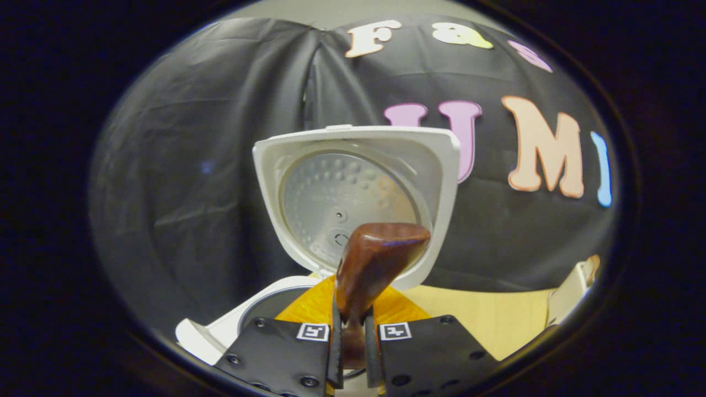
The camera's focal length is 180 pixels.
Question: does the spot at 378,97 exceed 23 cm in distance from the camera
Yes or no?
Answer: yes

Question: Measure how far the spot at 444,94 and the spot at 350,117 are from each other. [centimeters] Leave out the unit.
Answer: 34.4

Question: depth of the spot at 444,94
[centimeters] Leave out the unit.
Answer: 38.0

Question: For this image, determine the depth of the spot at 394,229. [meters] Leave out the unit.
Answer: 0.071

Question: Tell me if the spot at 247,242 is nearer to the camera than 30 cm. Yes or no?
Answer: no

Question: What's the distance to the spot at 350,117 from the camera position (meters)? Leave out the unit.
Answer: 0.576

